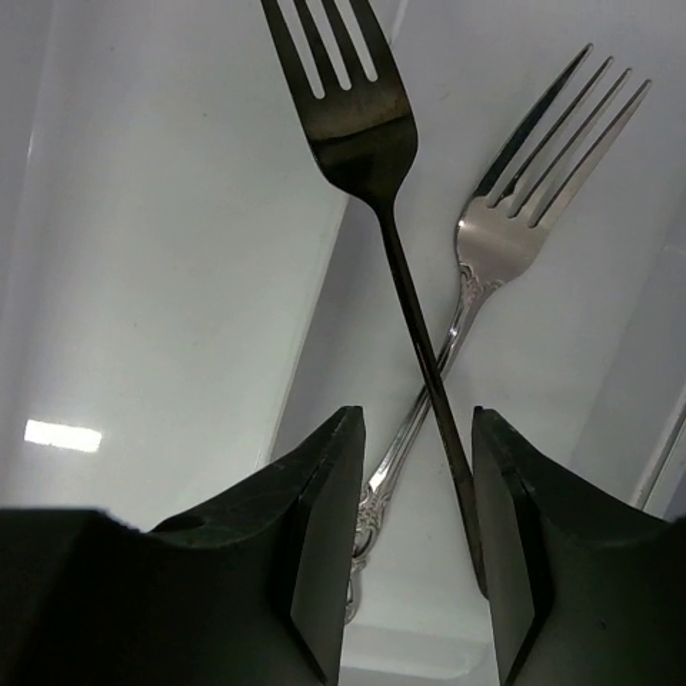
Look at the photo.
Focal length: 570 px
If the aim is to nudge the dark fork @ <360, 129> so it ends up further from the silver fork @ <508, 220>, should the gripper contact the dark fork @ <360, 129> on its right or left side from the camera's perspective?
right
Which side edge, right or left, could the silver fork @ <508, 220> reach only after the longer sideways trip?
left
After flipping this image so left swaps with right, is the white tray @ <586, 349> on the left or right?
left
